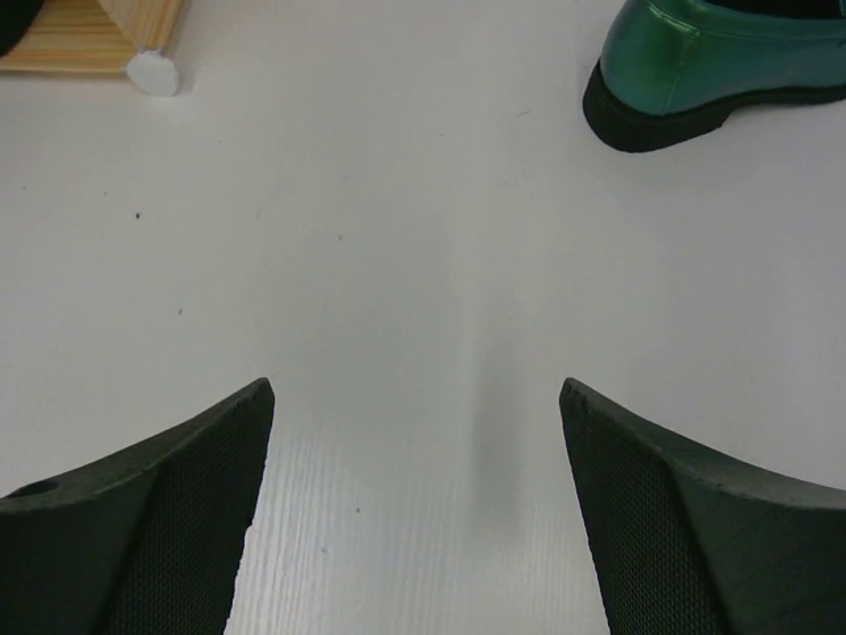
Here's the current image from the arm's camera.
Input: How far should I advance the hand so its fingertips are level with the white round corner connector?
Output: 31.9 centimeters.
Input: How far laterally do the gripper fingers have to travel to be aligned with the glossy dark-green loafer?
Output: Right: 15.5 centimeters.
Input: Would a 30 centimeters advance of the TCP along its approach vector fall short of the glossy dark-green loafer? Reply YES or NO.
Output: NO.
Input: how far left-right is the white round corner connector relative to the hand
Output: Left: 20.2 centimeters.
